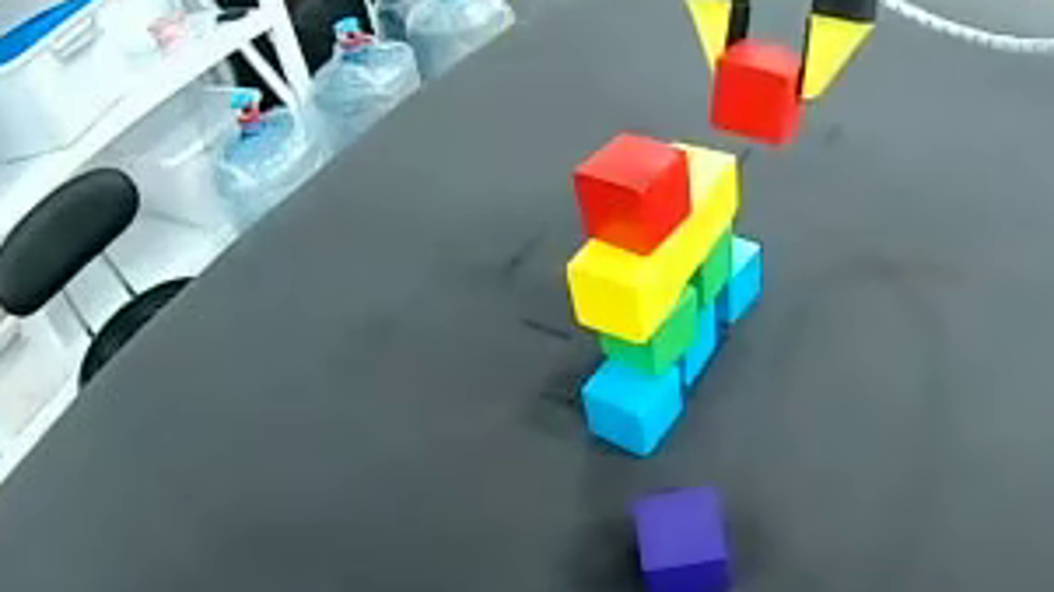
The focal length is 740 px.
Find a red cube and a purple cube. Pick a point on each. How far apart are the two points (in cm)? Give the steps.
Red cube: pixel (632, 187), depth: about 24.6 cm
Purple cube: pixel (677, 523), depth: about 26.0 cm
Gap across the image: about 11.8 cm
Depth gap = 26.0 - 24.6 = 1.4 cm
Straight-line distance = sqrt(gap across the image^2 + depth gap^2) = sqrt(11.8^2 + 1.4^2) = 11.9 cm
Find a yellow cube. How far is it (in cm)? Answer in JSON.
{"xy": [621, 292], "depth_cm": 26.3}
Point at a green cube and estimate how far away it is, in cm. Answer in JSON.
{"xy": [653, 355], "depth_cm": 29.0}
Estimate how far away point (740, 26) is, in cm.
27.5
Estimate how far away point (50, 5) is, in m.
1.25
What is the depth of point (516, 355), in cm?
36.4
